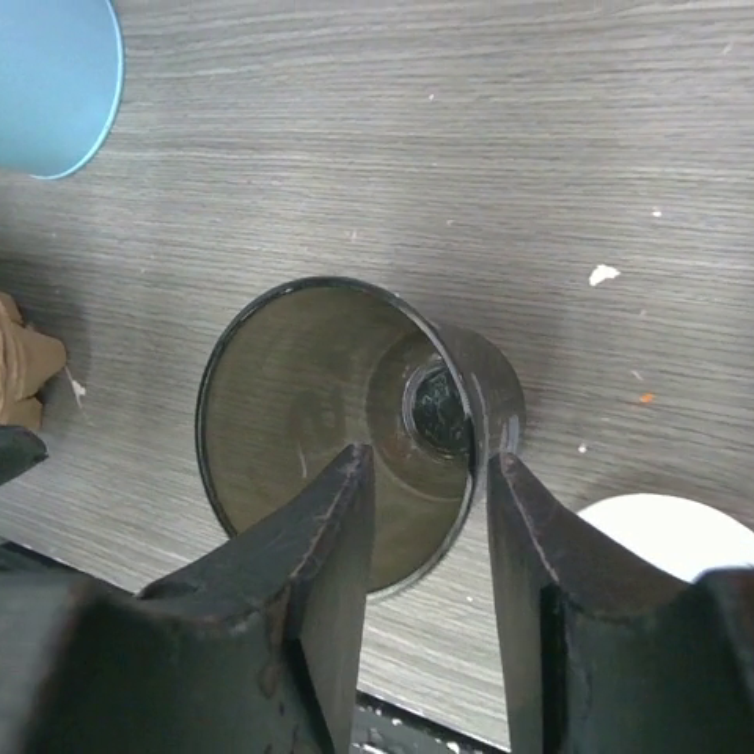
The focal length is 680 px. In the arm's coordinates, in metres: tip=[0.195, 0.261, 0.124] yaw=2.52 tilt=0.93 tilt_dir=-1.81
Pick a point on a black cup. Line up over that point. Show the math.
Black cup: pixel (336, 373)
Where the gripper would land: (568, 424)
Error right in the picture ≈ -0.070 m
Error up in the picture ≈ 0.019 m
Picture right, in the arm's axes = (cos(yaw), sin(yaw)) = (cos(2.52), sin(2.52)) = (-0.813, 0.582)
Picture up, in the arm's axes = (-sin(yaw), cos(yaw)) = (-0.582, -0.813)
Move = error right × picture right + error up × picture up = -0.070 × (-0.813, 0.582) + 0.019 × (-0.582, -0.813) = (0.046, -0.056) m
Target = tip + move = (0.195, 0.261) + (0.046, -0.056) = (0.241, 0.205) m
Distance to move = √(0.046² + (-0.056)²) = 0.072 m
Lined up before moving (within 0.02 m)? 0.072 ≥ 0.02, so no
